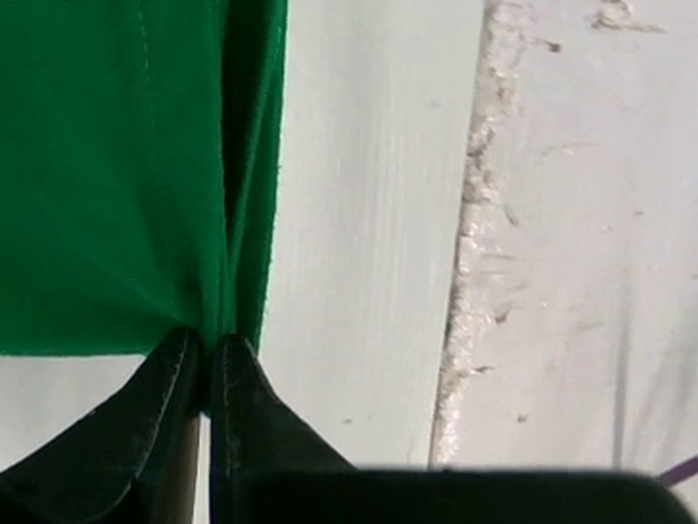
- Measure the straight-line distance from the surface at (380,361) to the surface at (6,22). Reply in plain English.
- roughly 7.4 inches
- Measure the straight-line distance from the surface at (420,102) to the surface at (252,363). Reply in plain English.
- roughly 7.1 inches
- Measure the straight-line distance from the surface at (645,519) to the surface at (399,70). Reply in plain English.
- roughly 9.9 inches
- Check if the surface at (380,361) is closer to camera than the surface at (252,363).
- No.
